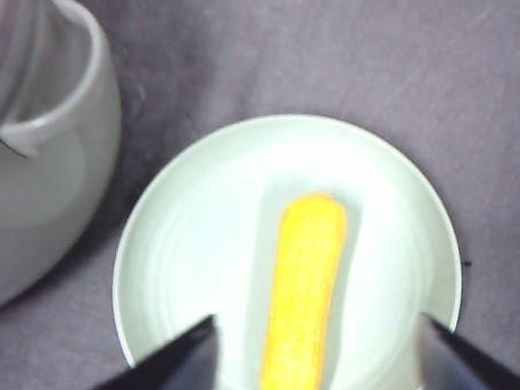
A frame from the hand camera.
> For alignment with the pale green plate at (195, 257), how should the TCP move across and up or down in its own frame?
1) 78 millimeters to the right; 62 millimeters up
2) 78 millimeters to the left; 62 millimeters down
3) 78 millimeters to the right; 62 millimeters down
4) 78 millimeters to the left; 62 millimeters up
2) 78 millimeters to the left; 62 millimeters down
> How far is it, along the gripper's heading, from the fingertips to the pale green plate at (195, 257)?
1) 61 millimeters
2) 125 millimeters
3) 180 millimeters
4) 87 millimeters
3) 180 millimeters
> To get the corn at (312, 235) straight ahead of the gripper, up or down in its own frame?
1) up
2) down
2) down
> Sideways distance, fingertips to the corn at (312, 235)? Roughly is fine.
4 millimeters to the left
